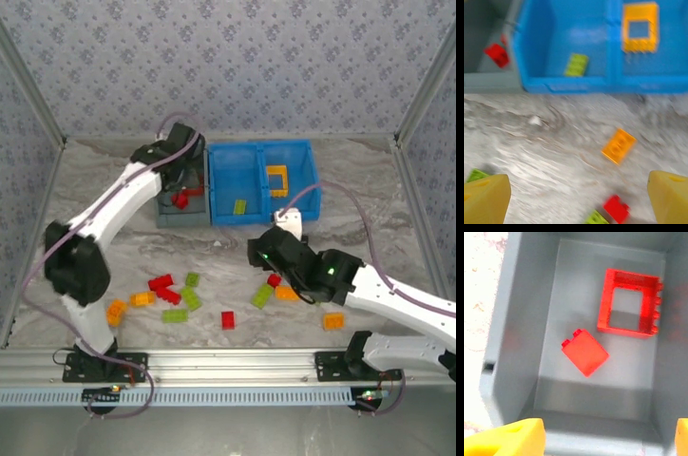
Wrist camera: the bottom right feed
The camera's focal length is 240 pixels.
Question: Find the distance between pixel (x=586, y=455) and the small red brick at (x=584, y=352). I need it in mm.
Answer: 94

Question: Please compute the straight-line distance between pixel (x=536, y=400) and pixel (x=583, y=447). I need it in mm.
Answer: 86

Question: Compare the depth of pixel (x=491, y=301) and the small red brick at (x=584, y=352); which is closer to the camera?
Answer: small red brick at (x=584, y=352)

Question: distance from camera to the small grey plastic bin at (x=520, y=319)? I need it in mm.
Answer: 188

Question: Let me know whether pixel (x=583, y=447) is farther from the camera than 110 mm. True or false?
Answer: true

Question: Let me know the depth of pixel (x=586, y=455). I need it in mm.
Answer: 207

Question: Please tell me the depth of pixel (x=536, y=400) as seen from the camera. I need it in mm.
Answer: 265

